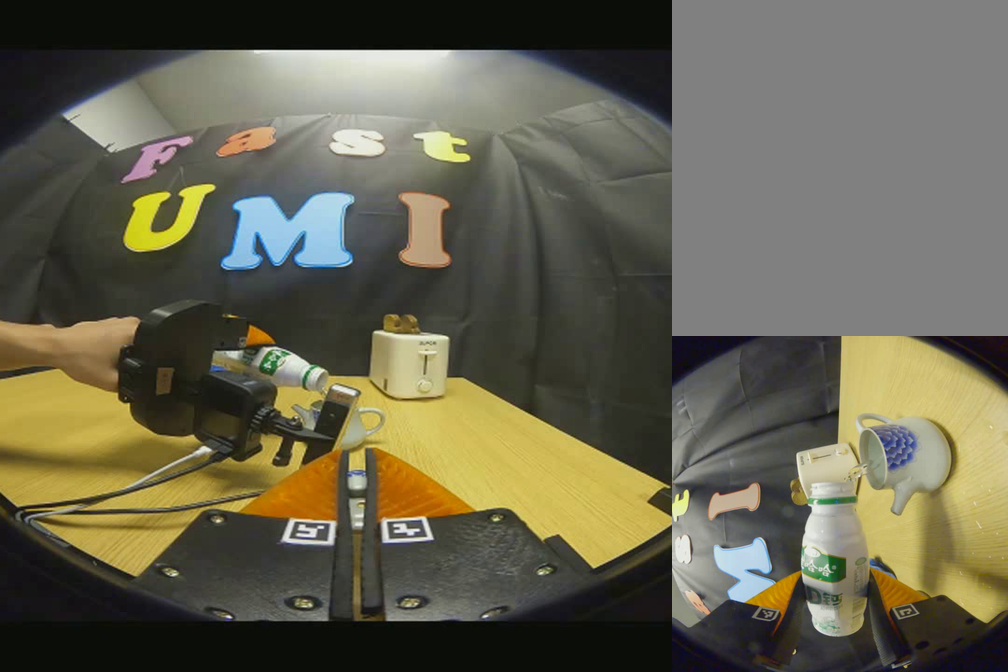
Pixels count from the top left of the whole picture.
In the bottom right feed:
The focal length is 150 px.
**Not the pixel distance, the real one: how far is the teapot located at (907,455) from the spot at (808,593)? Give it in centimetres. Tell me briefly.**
From the teapot located at (907,455) to the spot at (808,593) it is 15.7 cm.

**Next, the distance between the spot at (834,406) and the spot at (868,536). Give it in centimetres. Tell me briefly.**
Measured point to point, the spot at (834,406) and the spot at (868,536) are 71.1 cm apart.

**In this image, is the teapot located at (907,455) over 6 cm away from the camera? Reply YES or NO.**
YES

